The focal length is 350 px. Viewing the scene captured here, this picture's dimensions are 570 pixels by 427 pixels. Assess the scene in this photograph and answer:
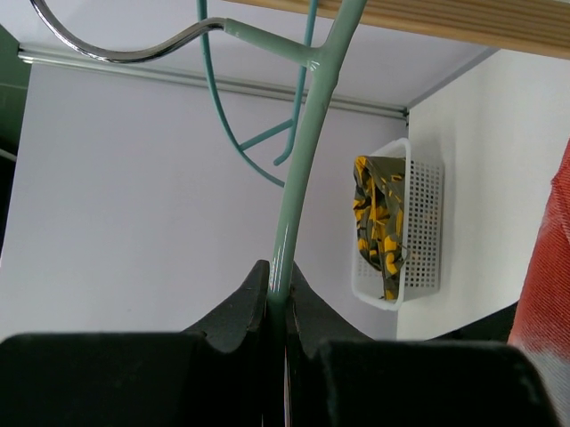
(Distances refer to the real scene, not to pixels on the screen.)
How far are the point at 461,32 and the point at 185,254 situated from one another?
0.707m

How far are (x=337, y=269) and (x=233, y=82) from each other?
0.547 metres

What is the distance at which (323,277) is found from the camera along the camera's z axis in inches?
35.71

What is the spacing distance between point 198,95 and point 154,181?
0.793ft

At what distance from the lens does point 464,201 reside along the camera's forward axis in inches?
25.96

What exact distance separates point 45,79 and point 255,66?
485 millimetres

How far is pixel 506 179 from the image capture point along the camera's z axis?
0.565 metres

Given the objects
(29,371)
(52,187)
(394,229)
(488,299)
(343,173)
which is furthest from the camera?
(343,173)

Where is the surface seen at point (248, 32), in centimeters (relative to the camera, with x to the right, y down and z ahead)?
(-1.2, -5.9, 11.2)

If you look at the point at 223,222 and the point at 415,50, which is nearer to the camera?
the point at 415,50

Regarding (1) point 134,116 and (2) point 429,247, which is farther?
(1) point 134,116

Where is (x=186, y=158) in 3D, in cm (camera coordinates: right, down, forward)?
(-24.0, -14.1, 85.2)

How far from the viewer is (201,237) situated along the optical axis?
0.848 meters

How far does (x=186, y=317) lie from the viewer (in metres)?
0.829

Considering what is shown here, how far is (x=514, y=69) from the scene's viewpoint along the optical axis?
57.1cm

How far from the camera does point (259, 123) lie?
0.897 meters

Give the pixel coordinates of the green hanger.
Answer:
(307, 151)

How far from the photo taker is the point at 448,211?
2.309ft
